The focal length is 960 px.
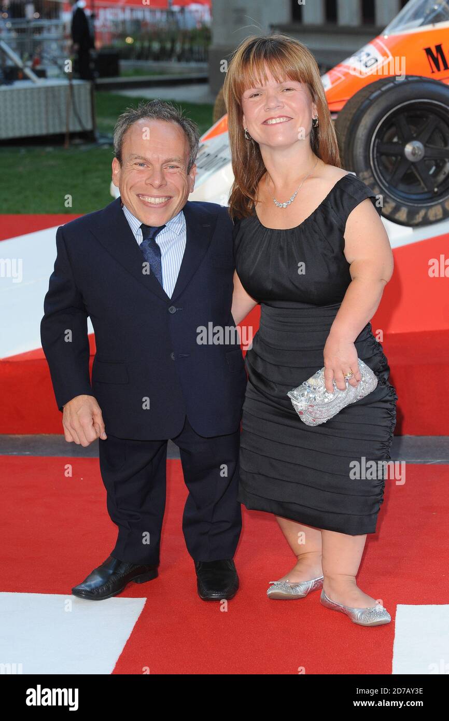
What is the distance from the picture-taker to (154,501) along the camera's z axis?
272 centimetres

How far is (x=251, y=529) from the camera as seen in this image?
3.17 meters

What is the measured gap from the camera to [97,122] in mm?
13430

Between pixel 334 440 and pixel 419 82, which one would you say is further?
pixel 419 82

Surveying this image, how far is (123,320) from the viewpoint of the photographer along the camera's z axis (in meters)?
2.48

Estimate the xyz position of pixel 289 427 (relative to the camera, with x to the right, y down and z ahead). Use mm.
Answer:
(168, 174, 2482)

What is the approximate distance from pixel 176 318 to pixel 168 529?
0.97 m

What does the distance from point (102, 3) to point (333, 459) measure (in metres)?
26.2

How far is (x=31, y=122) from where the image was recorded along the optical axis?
11352 millimetres

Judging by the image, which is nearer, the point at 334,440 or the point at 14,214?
the point at 334,440

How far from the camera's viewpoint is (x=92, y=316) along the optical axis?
2.53 meters

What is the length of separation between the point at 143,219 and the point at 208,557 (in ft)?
3.20

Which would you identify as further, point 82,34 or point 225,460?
point 82,34

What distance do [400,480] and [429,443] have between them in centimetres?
43

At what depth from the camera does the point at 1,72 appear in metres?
11.5

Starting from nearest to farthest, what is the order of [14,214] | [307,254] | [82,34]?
[307,254], [14,214], [82,34]

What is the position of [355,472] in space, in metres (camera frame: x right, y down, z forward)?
(0.33, 0.28, 2.41)

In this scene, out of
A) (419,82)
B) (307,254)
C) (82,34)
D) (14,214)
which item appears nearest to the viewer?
(307,254)

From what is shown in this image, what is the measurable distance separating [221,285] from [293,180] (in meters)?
0.34

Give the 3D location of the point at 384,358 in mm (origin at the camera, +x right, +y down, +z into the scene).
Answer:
(420, -6, 2508)

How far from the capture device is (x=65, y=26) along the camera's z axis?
1884 cm

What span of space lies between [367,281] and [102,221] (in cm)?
72

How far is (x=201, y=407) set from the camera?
2523 millimetres
